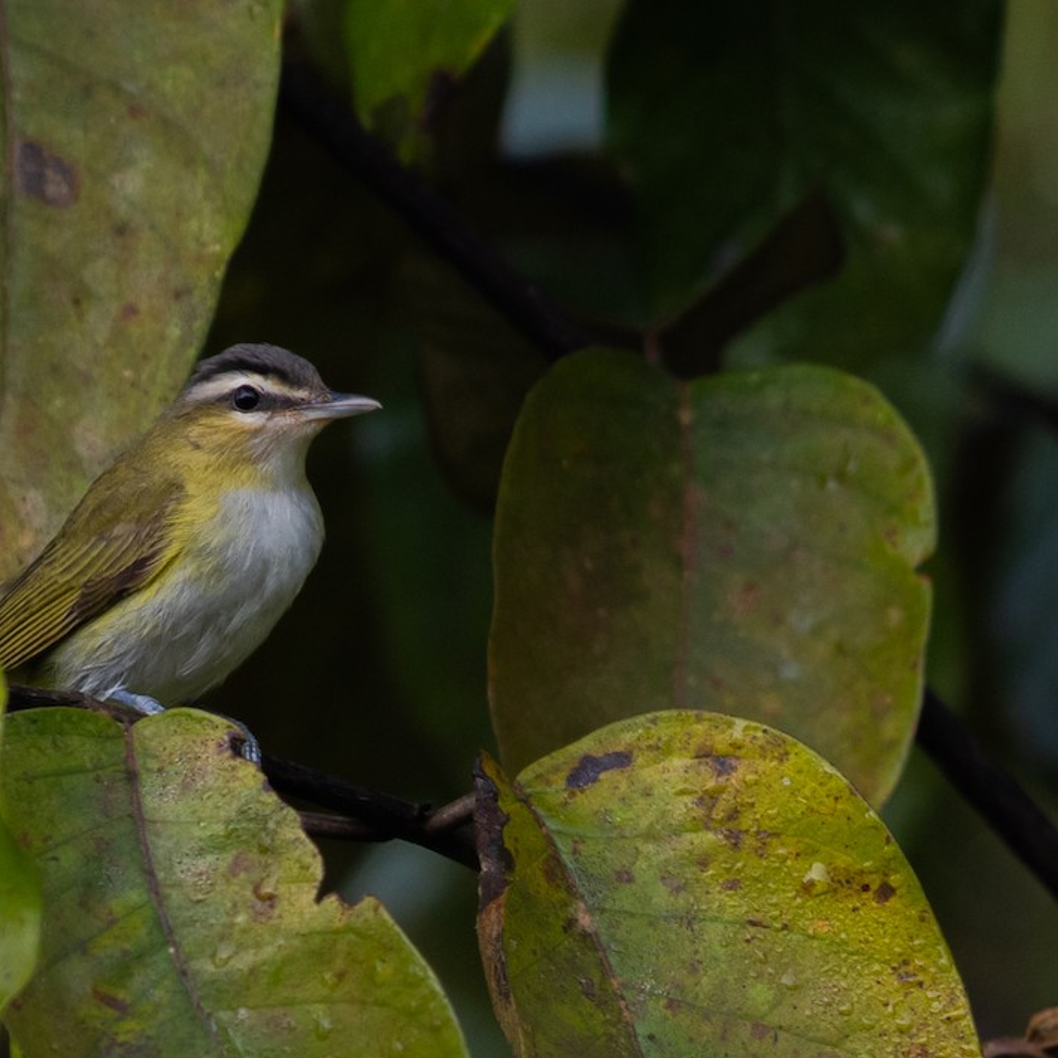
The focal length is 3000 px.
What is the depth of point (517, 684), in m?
0.550
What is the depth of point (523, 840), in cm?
48.4
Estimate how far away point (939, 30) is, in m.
0.700
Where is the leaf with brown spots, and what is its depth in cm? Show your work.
Location: (712, 558)
Edge pixels: (497, 526), (927, 590)
Apparent size = sqrt((927 - 497)^2 + (590 - 526)^2) = 435 px
Real size: about 8.3 cm
Depth = focal length * real size / apparent size = 3000 * 8.3 / 435 = 57.2 cm
